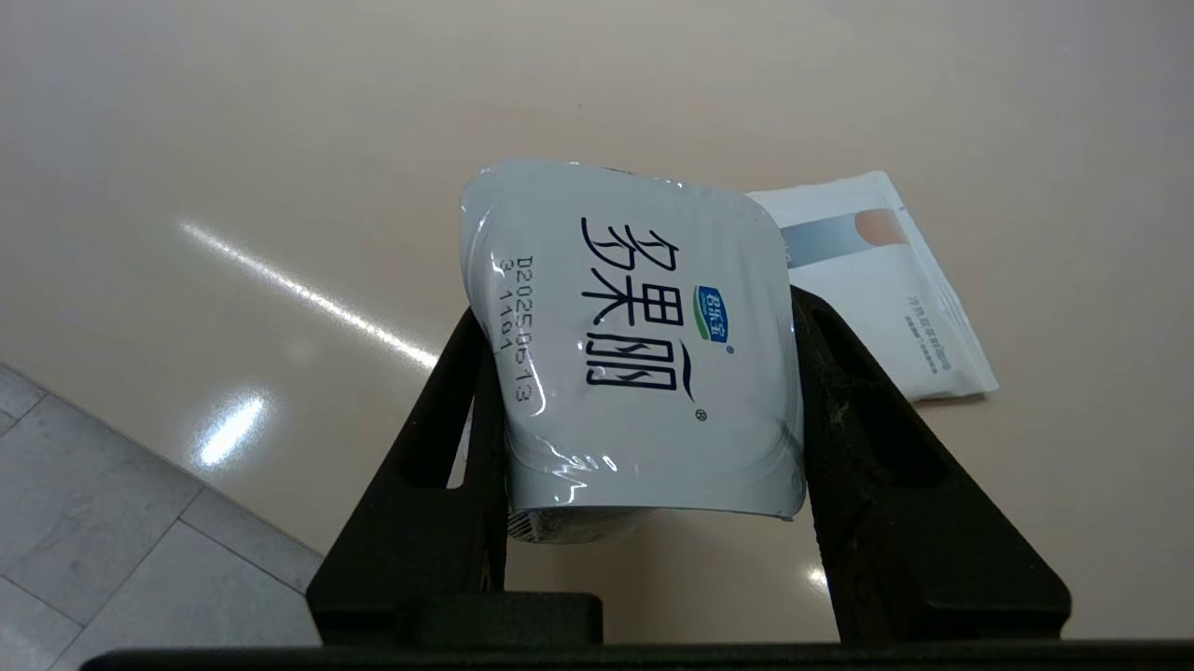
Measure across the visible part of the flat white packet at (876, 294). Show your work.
True span ≈ 9.5 cm
Edge pixels: (813, 184), (937, 398)
Apparent span = √((937 − 813)² + (398 − 184)²) = 247 px
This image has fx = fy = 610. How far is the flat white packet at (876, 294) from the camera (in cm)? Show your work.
Depth = focal length × true span / apparent span = 610 × 9.5 / 247 = 23.5 cm
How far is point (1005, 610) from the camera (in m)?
0.068
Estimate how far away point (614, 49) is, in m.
0.275
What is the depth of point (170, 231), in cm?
20.7
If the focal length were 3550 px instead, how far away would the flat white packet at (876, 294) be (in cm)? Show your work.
Depth = focal length × true span / apparent span = 3550 × 9.5 / 247 = 136.5 cm
